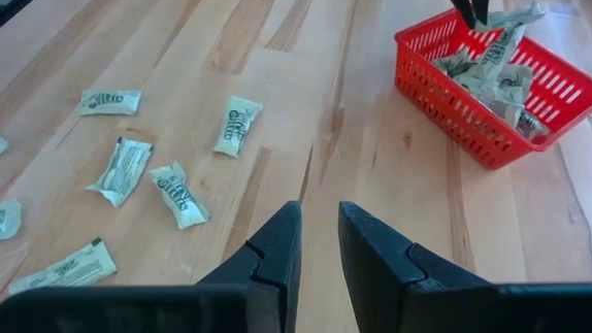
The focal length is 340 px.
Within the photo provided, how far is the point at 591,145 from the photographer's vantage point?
314mm

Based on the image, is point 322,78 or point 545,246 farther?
point 322,78

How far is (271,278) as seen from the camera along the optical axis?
0.201 ft

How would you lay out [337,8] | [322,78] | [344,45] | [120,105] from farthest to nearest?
[337,8] > [344,45] > [322,78] > [120,105]

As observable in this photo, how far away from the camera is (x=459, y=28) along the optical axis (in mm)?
342

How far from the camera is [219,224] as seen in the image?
9.94 inches

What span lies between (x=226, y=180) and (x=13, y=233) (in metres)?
0.151

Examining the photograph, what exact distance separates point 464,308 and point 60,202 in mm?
292

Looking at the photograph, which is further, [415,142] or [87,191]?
[415,142]

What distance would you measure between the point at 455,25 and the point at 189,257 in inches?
13.07

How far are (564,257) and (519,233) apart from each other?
0.112 feet

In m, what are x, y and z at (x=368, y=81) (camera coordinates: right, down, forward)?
(0.075, -0.087, 0.344)

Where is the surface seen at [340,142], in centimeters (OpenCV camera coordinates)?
(4.0, -2.1, 30.0)

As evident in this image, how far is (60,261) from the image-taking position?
0.230 m

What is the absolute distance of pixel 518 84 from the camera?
1.018 feet

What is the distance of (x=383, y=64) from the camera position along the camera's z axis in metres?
0.361

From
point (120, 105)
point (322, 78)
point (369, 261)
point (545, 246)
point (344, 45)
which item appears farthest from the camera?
point (344, 45)

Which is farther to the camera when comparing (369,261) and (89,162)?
(89,162)

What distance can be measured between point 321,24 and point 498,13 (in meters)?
0.184

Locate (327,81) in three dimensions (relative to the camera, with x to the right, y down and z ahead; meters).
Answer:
(0.032, -0.086, 0.341)

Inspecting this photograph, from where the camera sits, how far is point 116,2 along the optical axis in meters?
0.395

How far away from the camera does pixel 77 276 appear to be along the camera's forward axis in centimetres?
22.2

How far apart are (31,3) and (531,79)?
0.545 metres
